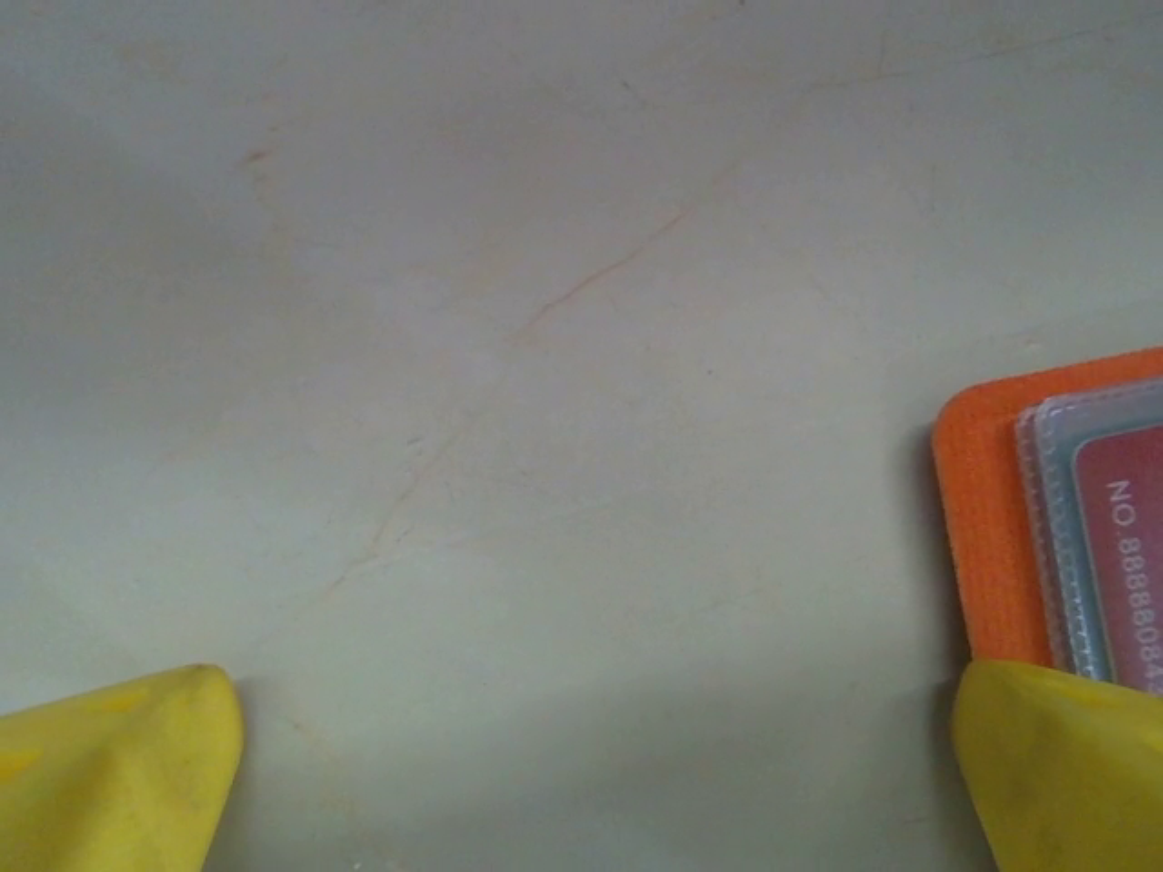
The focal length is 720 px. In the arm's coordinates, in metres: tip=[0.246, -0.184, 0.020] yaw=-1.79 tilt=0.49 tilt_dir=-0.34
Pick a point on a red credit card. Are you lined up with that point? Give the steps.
Red credit card: pixel (1120, 464)
Going straight down, the gripper lands at: (591, 688)
Gap right in the picture ≈ 0.065 m
Gap up in the picture ≈ 0.031 m
Picture right, in the arm's axes = (cos(yaw), sin(yaw)) = (cos(-1.79), sin(-1.79)) = (-0.217, -0.976)
Picture up, in the arm's axes = (-sin(yaw), cos(yaw)) = (0.976, -0.217)
Move = gap right * picture right + gap up * picture up = 0.065 * (-0.217, -0.976) + 0.031 * (0.976, -0.217) = (0.016, -0.070) m
Target = tip + move = (0.246, -0.184) + (0.016, -0.070) = (0.262, -0.254) m
Distance to move = sqrt(0.016^2 + (-0.070)^2) = 0.072 m
Lined up (within 0.02 m)? 0.072 >= 0.02, so no
